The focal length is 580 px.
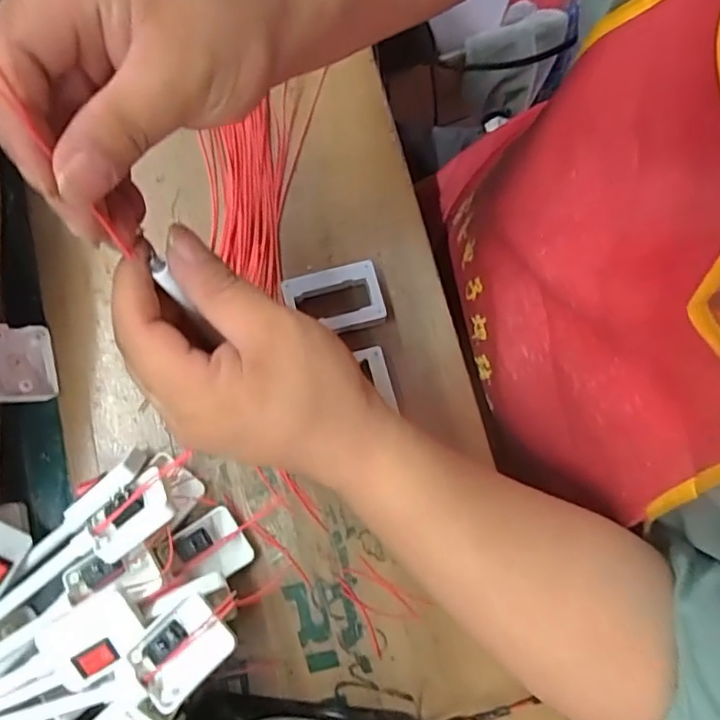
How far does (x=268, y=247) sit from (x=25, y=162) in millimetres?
209

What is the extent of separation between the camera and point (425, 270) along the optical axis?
395 millimetres

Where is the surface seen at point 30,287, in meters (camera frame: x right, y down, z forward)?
(-0.220, -0.047, 0.374)

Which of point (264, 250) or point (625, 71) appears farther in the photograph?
point (264, 250)

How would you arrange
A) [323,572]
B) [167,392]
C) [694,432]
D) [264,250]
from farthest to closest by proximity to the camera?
[264,250]
[323,572]
[694,432]
[167,392]

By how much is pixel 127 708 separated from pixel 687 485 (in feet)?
0.93

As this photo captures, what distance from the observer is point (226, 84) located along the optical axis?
0.21 meters

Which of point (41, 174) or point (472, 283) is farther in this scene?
point (472, 283)

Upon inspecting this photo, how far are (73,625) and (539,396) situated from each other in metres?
0.29

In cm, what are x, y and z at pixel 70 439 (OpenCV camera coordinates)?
(-18.8, 5.2, 35.9)

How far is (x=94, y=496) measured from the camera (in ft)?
1.03

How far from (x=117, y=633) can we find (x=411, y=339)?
0.785ft

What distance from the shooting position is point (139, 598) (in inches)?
11.77

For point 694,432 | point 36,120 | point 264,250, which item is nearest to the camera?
point 36,120

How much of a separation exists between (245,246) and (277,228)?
0.083 ft

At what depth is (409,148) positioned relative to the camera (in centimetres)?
58.5

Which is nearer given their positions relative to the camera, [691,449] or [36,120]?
[36,120]

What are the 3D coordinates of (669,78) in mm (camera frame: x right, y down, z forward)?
(131, -119, 269)

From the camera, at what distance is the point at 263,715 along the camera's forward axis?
0.981 feet

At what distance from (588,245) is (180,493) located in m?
0.26

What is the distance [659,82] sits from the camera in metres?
0.27

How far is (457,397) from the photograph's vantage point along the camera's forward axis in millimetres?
368

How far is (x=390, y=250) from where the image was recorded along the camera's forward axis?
0.40m
